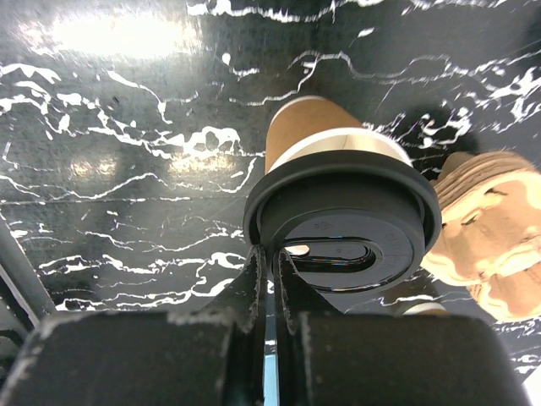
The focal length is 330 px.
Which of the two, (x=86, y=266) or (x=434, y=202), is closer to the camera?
(x=434, y=202)

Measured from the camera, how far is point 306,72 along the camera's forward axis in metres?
0.233

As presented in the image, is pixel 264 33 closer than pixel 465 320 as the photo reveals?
No

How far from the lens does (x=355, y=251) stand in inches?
6.05

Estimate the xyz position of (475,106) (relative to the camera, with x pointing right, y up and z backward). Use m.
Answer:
(0.162, 0.081, -0.263)

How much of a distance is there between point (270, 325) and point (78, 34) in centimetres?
34.7

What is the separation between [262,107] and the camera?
246 mm

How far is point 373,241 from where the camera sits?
144mm

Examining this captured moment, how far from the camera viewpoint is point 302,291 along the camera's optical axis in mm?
91

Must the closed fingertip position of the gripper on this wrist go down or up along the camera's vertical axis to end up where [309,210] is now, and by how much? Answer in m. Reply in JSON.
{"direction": "up", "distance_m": 0.018}

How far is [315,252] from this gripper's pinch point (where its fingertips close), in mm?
23

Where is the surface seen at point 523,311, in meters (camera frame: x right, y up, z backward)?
(0.259, -0.109, -0.339)

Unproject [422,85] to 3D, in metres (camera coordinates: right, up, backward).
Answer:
(0.112, 0.092, -0.248)

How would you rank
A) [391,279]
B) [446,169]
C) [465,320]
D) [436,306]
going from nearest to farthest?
[465,320], [391,279], [446,169], [436,306]

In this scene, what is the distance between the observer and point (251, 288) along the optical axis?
94 millimetres

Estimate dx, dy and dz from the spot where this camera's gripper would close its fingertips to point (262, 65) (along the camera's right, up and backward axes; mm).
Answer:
(-6, 117, -78)

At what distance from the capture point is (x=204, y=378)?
40 millimetres

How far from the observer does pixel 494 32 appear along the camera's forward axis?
0.757ft

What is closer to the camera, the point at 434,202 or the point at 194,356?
the point at 194,356

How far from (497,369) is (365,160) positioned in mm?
105

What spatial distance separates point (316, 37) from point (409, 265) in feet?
0.523

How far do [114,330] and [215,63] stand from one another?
221 millimetres

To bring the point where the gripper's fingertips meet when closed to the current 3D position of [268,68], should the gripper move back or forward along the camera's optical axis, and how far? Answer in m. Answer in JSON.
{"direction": "forward", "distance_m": 0.080}

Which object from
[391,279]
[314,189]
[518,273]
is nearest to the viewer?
[314,189]

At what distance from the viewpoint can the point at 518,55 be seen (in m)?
0.242

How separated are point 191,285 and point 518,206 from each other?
0.312m

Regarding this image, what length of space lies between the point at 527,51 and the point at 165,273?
36.2cm
